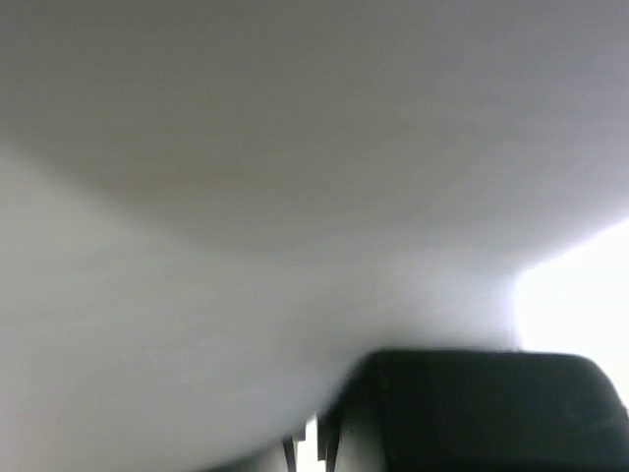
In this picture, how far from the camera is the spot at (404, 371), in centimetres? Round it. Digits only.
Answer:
3
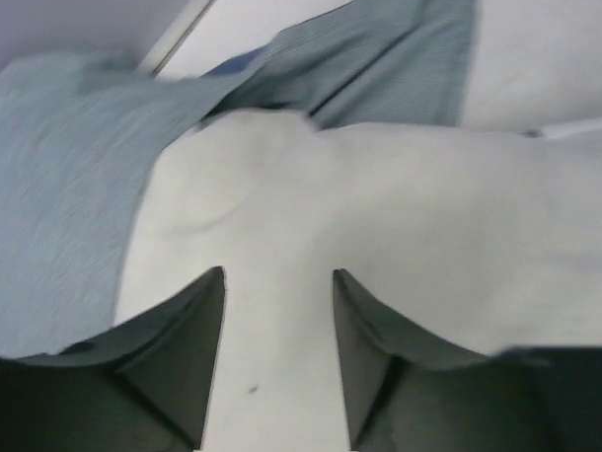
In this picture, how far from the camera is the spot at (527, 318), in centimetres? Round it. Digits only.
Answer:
20
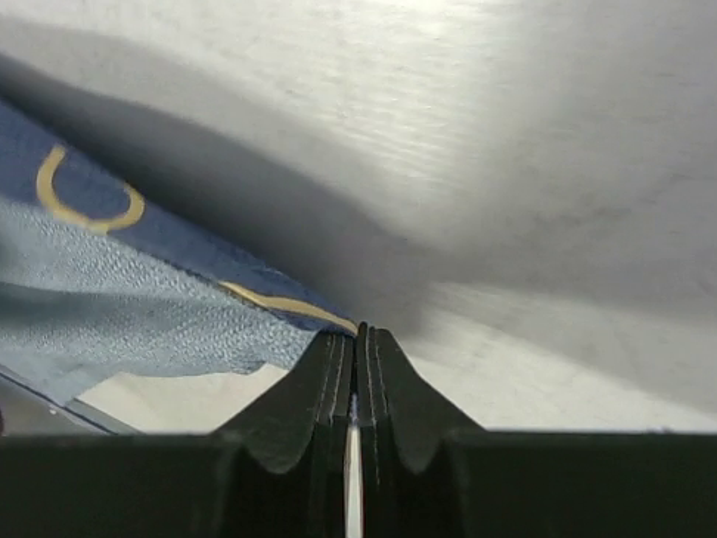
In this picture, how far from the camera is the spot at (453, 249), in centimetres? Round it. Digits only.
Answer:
15
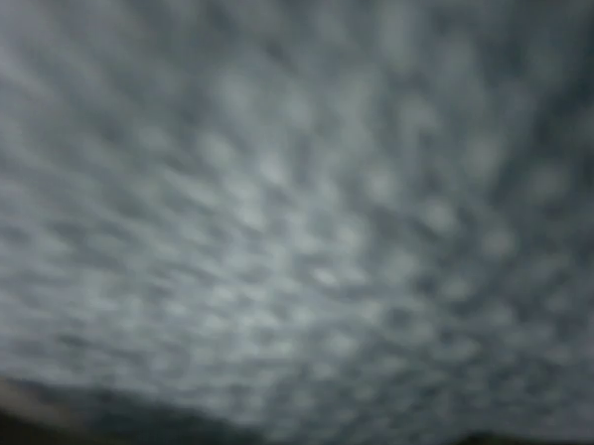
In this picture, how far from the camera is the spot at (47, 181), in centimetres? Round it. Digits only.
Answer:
4
